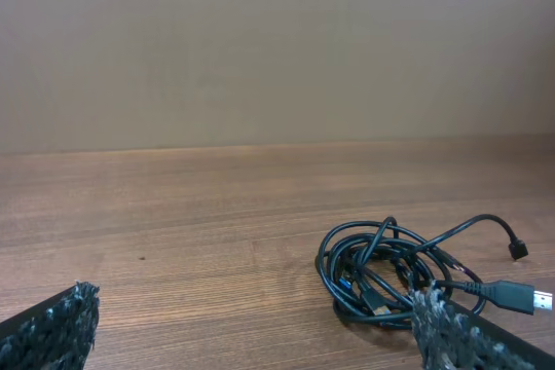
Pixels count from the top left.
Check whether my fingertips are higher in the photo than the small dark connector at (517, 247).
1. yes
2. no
2

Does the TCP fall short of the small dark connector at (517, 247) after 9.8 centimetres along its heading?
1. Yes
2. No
1

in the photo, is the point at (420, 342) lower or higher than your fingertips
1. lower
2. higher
1

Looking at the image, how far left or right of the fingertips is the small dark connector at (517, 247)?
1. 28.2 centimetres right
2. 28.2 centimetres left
1

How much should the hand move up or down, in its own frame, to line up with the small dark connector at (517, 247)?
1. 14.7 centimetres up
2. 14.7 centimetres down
2

